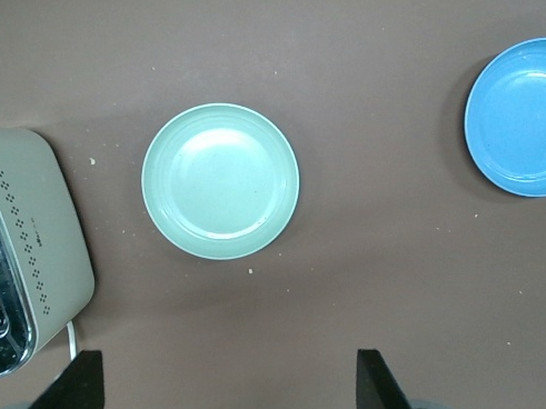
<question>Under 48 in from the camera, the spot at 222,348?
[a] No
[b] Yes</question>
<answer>b</answer>
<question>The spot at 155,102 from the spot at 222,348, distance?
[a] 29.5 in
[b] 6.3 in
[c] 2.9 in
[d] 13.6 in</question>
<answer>d</answer>
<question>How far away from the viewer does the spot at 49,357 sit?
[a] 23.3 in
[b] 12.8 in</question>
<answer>a</answer>
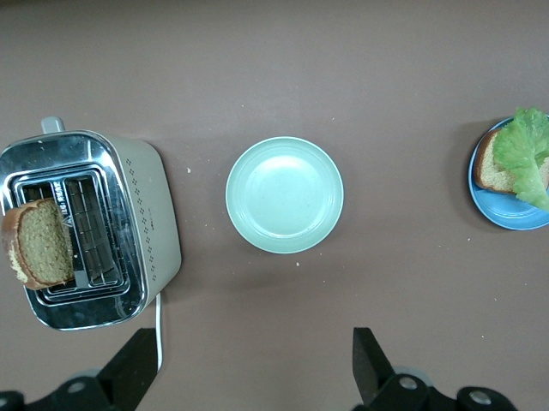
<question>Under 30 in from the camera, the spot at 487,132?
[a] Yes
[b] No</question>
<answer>a</answer>
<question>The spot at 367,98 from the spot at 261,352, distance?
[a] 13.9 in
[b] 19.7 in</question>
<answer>b</answer>
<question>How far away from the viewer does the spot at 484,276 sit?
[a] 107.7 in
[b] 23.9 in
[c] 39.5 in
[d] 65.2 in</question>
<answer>b</answer>
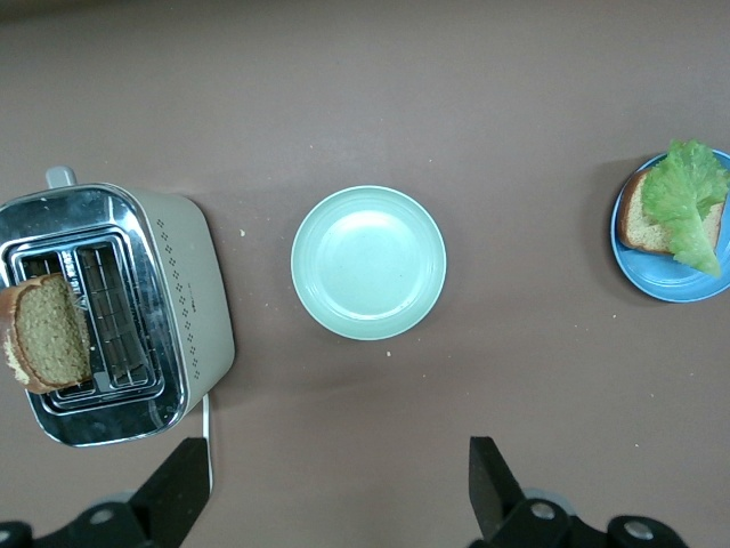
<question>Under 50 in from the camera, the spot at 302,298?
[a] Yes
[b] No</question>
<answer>a</answer>
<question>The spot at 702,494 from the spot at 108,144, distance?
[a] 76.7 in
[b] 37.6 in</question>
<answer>b</answer>
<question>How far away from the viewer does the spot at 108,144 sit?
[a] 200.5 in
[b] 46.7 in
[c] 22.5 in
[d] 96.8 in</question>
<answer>c</answer>
